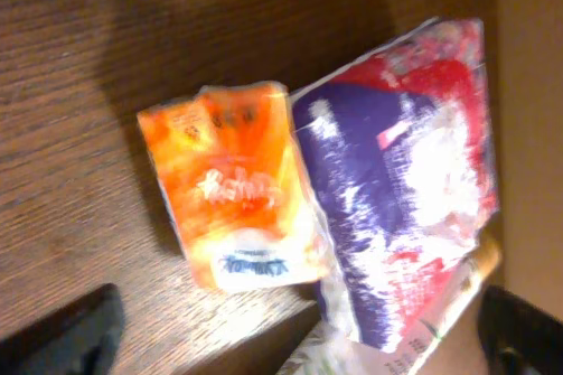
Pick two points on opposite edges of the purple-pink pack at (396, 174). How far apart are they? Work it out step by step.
Physical size ≈ 13.6 cm
Opposite edges: (385, 44), (410, 327)
Size in pixels = √((410 − 385)² + (327 − 44)²) = 284 px
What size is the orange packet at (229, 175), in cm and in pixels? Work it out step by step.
Physical size ≈ 8.2 cm
Opposite edges: (207, 87), (257, 287)
Size in pixels = √((257 − 207)² + (287 − 87)²) = 206 px
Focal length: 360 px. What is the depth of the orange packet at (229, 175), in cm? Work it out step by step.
Depth = focal length × physical size / size in pixels = 360 × 8.2 / 206 = 14.3 cm
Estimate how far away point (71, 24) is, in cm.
12.3
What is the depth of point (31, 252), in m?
0.125
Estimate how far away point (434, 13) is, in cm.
25.3
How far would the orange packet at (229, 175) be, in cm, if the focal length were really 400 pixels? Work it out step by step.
Depth = focal length × physical size / size in pixels = 400 × 8.2 / 206 = 15.9 cm
